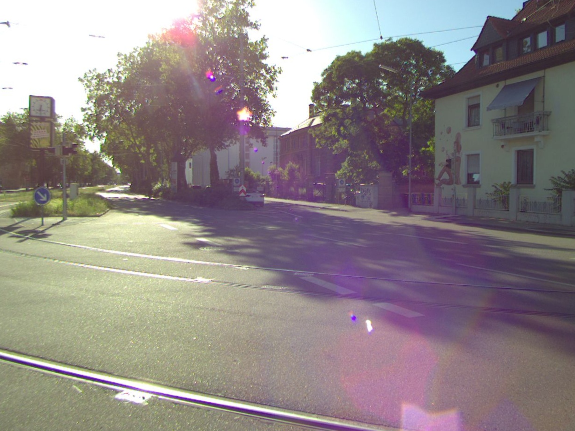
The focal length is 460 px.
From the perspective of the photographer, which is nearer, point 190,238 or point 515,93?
point 190,238

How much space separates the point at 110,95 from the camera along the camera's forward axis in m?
68.9

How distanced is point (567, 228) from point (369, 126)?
1662 cm

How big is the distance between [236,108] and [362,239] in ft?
82.0

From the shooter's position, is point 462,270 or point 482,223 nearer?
point 462,270

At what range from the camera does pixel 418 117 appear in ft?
111

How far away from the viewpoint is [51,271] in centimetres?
756

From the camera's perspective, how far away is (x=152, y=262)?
848 cm

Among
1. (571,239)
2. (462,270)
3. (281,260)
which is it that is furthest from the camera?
(571,239)

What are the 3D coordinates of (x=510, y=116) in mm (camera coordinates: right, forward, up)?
(11578, 23929, 4980)

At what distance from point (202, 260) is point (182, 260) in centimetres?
37

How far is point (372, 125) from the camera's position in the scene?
3167cm

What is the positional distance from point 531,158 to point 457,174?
11.9 feet

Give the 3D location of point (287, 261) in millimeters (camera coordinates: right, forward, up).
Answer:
(-14, 8920, -840)

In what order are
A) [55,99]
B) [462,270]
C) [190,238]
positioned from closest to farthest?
[462,270] < [190,238] < [55,99]

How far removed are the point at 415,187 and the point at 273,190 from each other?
27847mm

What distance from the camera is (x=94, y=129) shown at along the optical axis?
68.3 metres

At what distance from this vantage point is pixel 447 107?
96.0 feet

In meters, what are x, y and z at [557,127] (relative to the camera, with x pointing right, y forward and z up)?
(12.79, 21.90, 4.00)

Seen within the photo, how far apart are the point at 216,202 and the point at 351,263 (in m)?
26.9

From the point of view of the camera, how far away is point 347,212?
27.9 meters

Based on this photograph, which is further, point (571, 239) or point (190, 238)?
point (571, 239)

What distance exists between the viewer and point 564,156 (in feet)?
70.9
